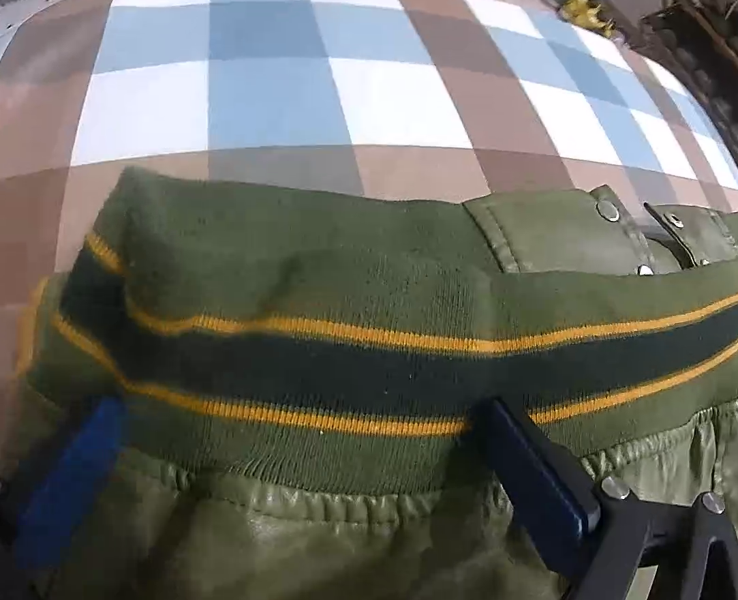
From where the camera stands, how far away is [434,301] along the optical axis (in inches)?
4.88

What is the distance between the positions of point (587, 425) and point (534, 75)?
10.70 inches

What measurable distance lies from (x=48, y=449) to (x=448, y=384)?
0.103m

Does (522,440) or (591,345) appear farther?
(591,345)

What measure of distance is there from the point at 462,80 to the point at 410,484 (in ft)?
0.813

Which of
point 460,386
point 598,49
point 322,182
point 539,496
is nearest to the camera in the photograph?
point 539,496

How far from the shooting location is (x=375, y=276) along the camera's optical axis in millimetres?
123

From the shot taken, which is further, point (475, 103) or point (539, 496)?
point (475, 103)

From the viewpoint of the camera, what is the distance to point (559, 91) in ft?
0.925

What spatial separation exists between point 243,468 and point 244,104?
181 millimetres

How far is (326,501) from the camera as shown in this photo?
0.332 feet

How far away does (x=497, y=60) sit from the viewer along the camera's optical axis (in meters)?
0.272

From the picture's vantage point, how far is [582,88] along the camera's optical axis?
0.295 m

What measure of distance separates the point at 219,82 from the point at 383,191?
110 millimetres

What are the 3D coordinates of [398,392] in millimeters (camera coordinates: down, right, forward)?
(25, 8, 113)

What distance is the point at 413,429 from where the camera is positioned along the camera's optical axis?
0.364ft

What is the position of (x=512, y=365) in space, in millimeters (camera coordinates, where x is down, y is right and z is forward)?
(20, 45, 124)

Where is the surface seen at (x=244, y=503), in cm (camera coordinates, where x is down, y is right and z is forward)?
(5.2, -3.0, 9.5)

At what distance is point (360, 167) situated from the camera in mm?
203

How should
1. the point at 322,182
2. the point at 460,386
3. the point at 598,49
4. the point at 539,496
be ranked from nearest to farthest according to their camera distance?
1. the point at 539,496
2. the point at 460,386
3. the point at 322,182
4. the point at 598,49

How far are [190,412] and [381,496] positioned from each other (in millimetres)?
56

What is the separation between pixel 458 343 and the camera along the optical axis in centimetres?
12.2

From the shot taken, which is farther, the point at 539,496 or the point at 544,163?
the point at 544,163
